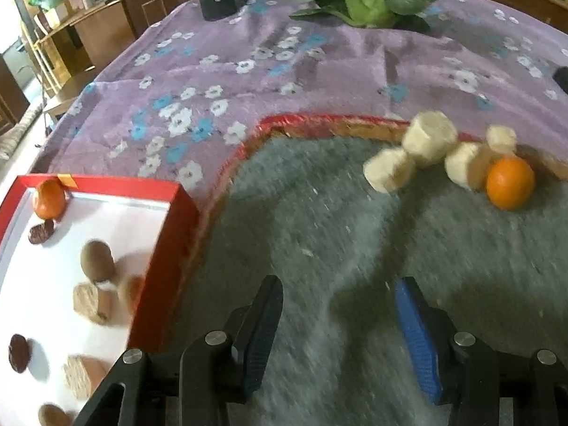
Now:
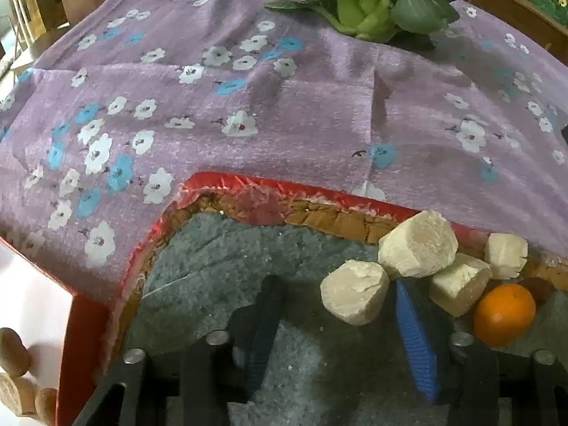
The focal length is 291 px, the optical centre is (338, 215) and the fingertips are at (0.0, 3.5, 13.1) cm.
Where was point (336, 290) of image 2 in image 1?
[374, 166]
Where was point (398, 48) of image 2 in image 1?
[399, 29]
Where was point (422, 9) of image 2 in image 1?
out of view
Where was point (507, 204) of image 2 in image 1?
[503, 122]
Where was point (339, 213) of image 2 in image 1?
[371, 126]
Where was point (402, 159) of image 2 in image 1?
[412, 94]
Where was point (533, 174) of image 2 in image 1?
[523, 101]
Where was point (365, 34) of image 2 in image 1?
[372, 24]
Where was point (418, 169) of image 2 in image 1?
[425, 100]
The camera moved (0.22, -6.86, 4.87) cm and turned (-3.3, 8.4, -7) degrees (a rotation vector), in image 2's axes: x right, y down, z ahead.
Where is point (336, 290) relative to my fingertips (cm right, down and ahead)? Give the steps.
Match in image 1: (374, 166)
Lens distortion: small
With the camera's turn undone = (374, 166) rotated by (3.3, -8.4, 7) degrees = (338, 151)
Parallax in y = 151 - 290 = -139 px
Pixels from centre = 151 - 215 = -64 px
Depth = (focal length · move down - pixels from centre · move ahead) / parallax = (291 · (-6.86) - (-64) · 4.87) / (-139) = (-1996.26 - (-311.68)) / (-139) = -1684.58 / (-139) = 12.1 cm
Right of the camera = (x - centre x) · depth / focal length = (336 - 338) · 12.1 / 291 = -0.1 cm
Down from the camera = (y - centre y) · depth / focal length = (290 - 215) · 12.1 / 291 = 3.1 cm
Offset = (right, down, depth) - fingertips = (-0.1, 3.1, 12.1) - (0.0, 3.5, 13.1) = (-0.1, -0.4, -1.0) cm
If I closed now, would that point be between the fingertips? yes
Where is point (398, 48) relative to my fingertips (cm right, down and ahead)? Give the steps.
Match in image 1: (399, 29)
Lens distortion: too large to triangulate
Depth by eye ≈ 21.0 cm
Right of the camera ≈ 5.0 cm
Down from the camera ≈ -13.9 cm
Offset = (right, down, depth) - fingertips = (5.0, -13.9, 21.0) - (0.0, 3.5, 13.1) = (5.0, -17.4, 7.9) cm
If I closed now, would that point be between the fingertips? no
